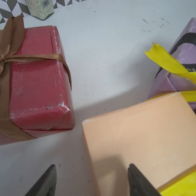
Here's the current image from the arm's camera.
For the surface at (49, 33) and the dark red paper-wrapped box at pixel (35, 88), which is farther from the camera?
The surface at (49, 33).
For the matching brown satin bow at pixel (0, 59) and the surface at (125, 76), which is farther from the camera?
The surface at (125, 76).
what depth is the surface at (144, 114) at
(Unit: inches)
About 5.0 in.
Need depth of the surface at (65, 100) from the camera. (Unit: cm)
About 10.9 cm.
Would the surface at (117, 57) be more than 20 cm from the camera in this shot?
Yes.
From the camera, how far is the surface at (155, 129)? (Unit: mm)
About 121 mm.
